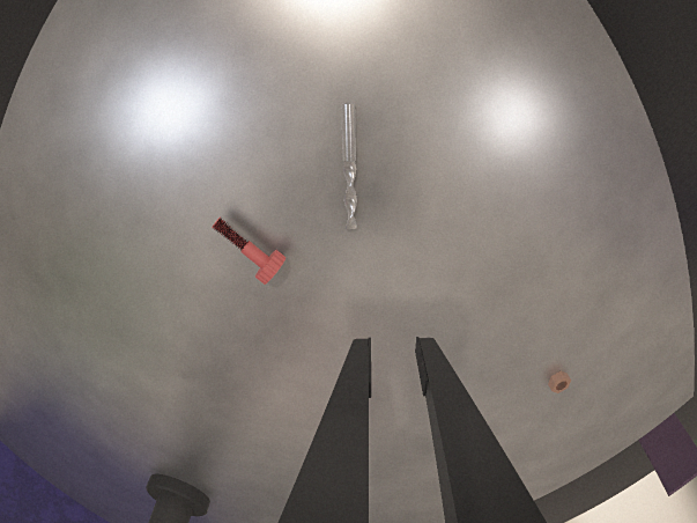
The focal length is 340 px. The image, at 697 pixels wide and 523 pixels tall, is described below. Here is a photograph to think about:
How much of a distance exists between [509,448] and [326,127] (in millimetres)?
321

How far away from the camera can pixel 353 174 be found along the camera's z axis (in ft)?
0.544

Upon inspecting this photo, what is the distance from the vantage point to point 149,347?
234mm

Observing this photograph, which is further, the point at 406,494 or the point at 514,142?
the point at 406,494

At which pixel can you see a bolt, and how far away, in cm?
[252, 252], 17.9 cm

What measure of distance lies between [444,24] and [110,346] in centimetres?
32.6

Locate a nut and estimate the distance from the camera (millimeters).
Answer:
(561, 378), 223 millimeters

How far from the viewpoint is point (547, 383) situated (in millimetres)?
235

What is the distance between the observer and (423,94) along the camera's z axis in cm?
15.1

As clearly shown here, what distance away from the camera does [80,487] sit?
1.479 feet

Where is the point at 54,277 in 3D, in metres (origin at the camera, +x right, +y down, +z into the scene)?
(-0.240, 0.012, 0.210)

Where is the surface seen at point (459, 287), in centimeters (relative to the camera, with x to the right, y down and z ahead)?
(6.6, 1.6, 19.8)

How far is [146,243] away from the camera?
0.634 feet

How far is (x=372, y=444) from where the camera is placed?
0.272 meters

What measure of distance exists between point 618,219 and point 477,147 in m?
0.112

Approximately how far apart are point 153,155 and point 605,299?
0.309 m

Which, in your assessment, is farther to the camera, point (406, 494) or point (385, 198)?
point (406, 494)

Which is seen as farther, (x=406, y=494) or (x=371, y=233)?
(x=406, y=494)

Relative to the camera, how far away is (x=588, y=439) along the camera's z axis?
0.279 m
